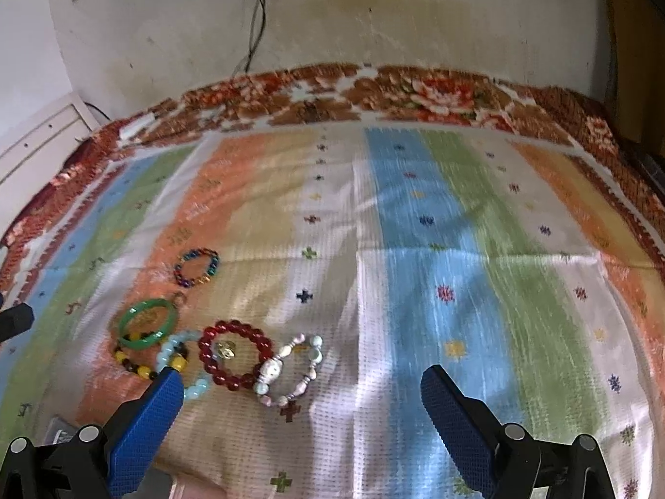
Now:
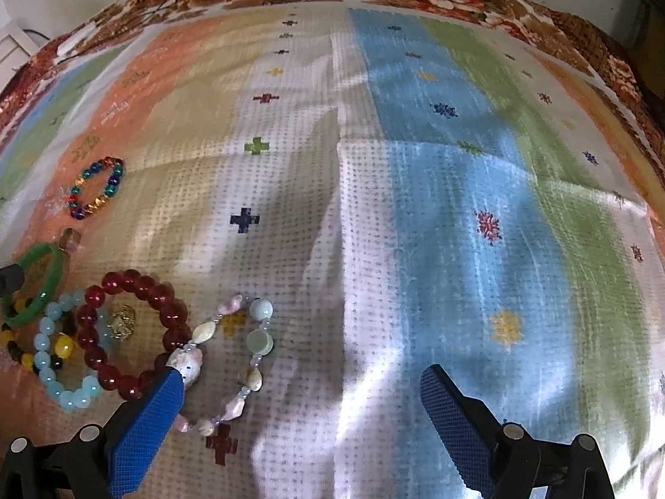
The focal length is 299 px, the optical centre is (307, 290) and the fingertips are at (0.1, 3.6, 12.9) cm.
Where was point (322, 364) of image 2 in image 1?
[347, 366]
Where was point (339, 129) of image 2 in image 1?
[357, 242]
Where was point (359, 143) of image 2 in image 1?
[368, 251]
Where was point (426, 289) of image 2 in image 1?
[404, 330]
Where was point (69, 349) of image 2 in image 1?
[182, 364]
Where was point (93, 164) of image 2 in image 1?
[192, 251]
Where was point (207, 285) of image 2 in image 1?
[283, 330]
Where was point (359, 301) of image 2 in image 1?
[367, 336]
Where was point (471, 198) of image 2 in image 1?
[433, 279]
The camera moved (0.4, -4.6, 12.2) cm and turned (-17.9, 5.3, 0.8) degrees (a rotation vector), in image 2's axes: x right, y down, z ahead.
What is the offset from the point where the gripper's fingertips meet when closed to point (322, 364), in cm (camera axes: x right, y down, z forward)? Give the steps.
In image 1: (347, 366)
Lens distortion: small
Corrected for the turn = (347, 366) rotated by (17.9, -5.3, -0.8) degrees = (319, 270)
Parallax in y = 270 − 364 = -94 px
Pixels from centre = 270 − 290 = -20 px
Depth = (focal length × move down − pixels from centre × move ahead) / parallax = (299 × (-4.6) − (-20) × 12.2) / (-94) = (-1375.4 − (-244)) / (-94) = -1131.4 / (-94) = 12.0 cm
Right of the camera = (x − centre x) × depth / focal length = (322 − 307) × 12.0 / 299 = 0.6 cm
Down from the camera = (y − centre y) × depth / focal length = (364 − 290) × 12.0 / 299 = 3.0 cm
Offset = (right, down, depth) − fingertips = (0.6, 3.0, 12.0) − (0.1, 3.6, 12.9) = (0.5, -0.6, -0.9) cm
Would the fingertips close on that exact spot? yes
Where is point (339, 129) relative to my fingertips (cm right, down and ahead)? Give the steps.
In image 1: (357, 242)
Lens distortion: too large to triangulate
Depth by eye ≈ 17.8 cm
Right of the camera ≈ 2.1 cm
Down from the camera ≈ -10.7 cm
Offset = (right, down, depth) − fingertips = (2.1, -10.7, 17.8) − (0.1, 3.6, 12.9) = (2.0, -14.3, 4.9) cm
Would the fingertips close on that exact spot? no
